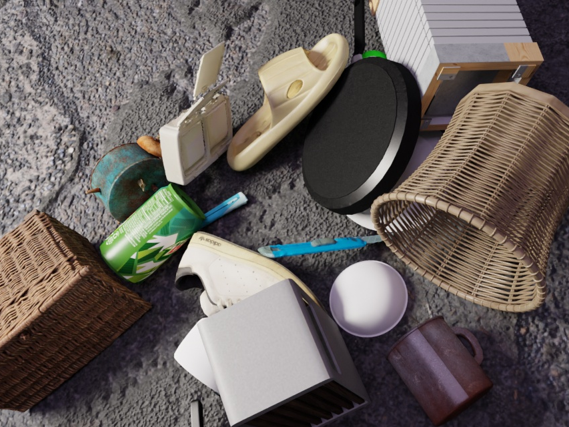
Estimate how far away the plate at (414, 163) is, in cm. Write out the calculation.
Edge pixels: (441, 132), (359, 225)
Actual span across the view ≈ 18.2 cm
Apparent span = √((441 - 359)² + (225 - 132)²) = 124 px
Focal length ≈ 610 px
Depth = focal length × actual span / apparent span = 610 × 18.2 / 124 = 89.5 cm
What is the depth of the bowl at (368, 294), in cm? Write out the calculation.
Edge pixels: (328, 298), (408, 298)
Actual span across the view ≈ 10.8 cm
Apparent span = 408 - 328 = 80 px
Depth = focal length × actual span / apparent span = 610 × 10.8 / 80 = 82.3 cm
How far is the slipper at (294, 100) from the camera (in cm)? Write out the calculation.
Edge pixels: (346, 39), (226, 159)
Actual span across the view ≈ 25.3 cm
Apparent span = √((346 - 226)² + (159 - 39)²) = 170 px
Depth = focal length × actual span / apparent span = 610 × 25.3 / 170 = 90.8 cm
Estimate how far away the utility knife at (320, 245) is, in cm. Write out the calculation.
Edge pixels: (259, 252), (381, 238)
Actual span across the view ≈ 17.0 cm
Apparent span = √((381 - 259)² + (252 - 238)²) = 123 px
Depth = focal length × actual span / apparent span = 610 × 17.0 / 123 = 84.3 cm
